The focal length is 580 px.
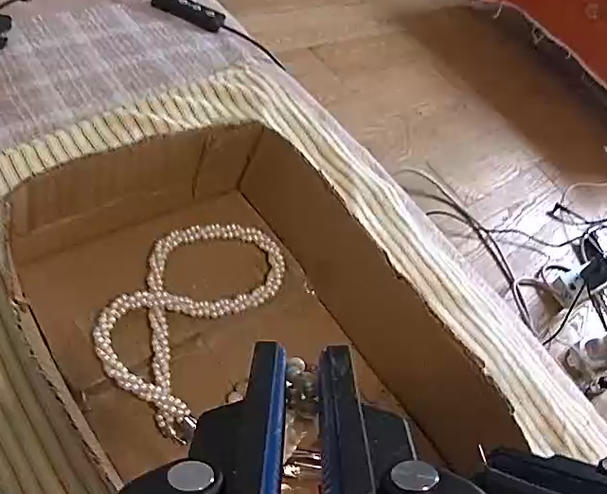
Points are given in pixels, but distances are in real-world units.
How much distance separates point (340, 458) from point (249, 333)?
0.231 metres

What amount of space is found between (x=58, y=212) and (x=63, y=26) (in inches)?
8.79

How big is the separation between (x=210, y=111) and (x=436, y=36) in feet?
3.636

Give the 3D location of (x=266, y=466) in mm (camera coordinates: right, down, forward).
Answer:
(-6, 34, 86)

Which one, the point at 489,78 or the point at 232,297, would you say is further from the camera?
the point at 489,78

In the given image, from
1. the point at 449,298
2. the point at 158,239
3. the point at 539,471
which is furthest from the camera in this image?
the point at 449,298

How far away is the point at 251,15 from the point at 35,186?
3.222 ft

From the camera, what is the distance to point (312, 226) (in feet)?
1.105

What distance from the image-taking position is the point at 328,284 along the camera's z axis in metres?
0.340

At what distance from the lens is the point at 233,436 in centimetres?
9.3

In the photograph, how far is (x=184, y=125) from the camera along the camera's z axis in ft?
1.300

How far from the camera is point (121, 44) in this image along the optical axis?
43.7 cm

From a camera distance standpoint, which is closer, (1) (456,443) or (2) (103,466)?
(2) (103,466)

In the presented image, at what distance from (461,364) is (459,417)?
32 millimetres

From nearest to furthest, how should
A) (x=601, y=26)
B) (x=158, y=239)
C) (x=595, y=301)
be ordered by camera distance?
(x=158, y=239)
(x=595, y=301)
(x=601, y=26)

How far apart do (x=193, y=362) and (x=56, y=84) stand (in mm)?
233

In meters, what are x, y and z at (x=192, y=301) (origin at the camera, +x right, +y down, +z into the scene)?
(-0.059, 0.029, 0.310)

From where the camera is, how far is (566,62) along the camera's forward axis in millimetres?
1455

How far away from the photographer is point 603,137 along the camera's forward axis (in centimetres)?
139.1

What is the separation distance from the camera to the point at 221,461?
0.289 ft

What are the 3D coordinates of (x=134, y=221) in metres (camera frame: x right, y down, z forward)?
(-0.098, -0.014, 0.330)

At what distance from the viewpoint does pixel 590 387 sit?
83.5cm

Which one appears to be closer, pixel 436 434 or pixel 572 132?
pixel 436 434
